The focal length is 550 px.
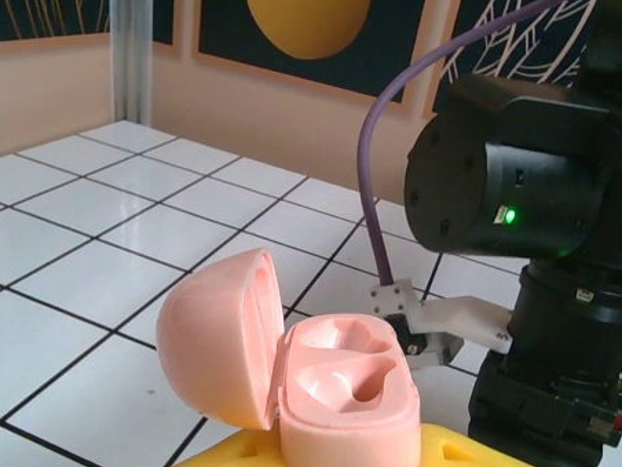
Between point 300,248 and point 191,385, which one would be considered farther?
point 300,248

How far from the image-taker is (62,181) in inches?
23.92

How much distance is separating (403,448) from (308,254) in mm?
481

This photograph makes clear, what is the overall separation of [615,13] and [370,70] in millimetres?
517

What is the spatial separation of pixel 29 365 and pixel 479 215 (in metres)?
0.309

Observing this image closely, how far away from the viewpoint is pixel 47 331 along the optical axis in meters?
0.391

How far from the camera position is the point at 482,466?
0.235 ft

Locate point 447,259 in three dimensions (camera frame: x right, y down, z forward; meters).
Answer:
(0.150, 0.029, 0.588)

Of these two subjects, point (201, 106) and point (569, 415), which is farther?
point (201, 106)

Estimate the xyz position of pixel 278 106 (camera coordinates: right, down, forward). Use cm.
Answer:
(-4.5, -18.0, 79.2)

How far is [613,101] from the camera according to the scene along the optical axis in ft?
0.752

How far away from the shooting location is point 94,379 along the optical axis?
0.357m

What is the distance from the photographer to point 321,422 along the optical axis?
0.229 feet

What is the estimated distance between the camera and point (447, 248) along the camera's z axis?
21.3 centimetres

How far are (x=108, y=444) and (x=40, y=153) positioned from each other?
0.456 meters

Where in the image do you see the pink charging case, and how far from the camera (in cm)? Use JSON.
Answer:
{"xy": [346, 436], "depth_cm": 6.8}

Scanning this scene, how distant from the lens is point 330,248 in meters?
0.568

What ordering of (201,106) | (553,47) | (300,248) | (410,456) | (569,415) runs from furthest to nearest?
(201,106), (553,47), (300,248), (569,415), (410,456)
